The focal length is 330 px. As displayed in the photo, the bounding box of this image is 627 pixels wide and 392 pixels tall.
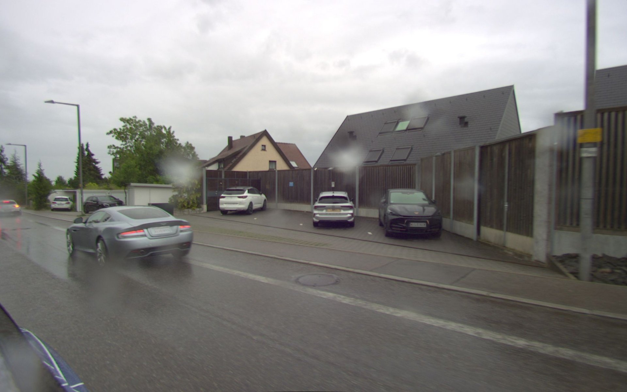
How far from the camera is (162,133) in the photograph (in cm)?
4586

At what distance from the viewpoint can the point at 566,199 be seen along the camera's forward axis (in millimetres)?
7003

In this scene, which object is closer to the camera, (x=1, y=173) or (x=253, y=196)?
(x=253, y=196)

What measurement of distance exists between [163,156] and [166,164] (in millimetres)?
1595

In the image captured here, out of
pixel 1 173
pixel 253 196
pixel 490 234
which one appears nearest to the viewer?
pixel 490 234

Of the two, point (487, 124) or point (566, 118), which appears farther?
point (487, 124)

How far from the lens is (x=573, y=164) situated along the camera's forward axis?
272 inches

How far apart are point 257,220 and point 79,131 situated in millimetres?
17304

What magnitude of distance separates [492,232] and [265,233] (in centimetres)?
758

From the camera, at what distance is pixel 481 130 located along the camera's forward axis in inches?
909

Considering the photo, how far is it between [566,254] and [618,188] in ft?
5.21

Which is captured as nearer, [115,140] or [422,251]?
[422,251]

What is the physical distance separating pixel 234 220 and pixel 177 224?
11028 millimetres

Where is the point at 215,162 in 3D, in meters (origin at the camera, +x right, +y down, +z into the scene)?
(-11.31, -3.82, 39.55)

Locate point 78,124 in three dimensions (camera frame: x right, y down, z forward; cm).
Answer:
(-1702, -507, 2407)

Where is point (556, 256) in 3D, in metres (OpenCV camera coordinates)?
(5.37, 1.29, 7.06)

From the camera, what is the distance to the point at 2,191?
188 ft

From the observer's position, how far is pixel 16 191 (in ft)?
192

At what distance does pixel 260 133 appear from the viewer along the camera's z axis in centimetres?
3992

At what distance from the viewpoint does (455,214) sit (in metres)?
11.7

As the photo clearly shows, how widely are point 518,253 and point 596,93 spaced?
452cm

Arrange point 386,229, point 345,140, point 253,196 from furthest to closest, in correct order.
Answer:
1. point 345,140
2. point 253,196
3. point 386,229

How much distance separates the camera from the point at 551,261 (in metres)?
7.04
